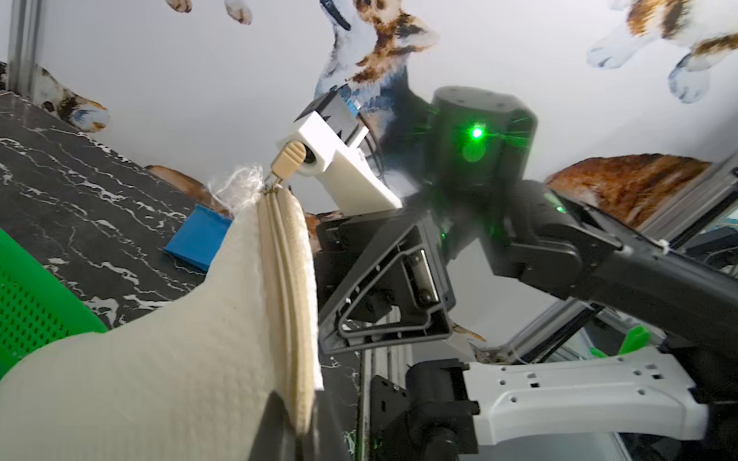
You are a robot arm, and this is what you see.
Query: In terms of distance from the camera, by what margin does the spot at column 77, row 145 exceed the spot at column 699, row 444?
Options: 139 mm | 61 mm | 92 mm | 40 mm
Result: 139 mm
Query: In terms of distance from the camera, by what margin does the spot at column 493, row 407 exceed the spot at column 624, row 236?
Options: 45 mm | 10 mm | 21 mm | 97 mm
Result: 97 mm
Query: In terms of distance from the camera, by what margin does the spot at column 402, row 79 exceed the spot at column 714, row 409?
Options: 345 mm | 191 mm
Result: 191 mm
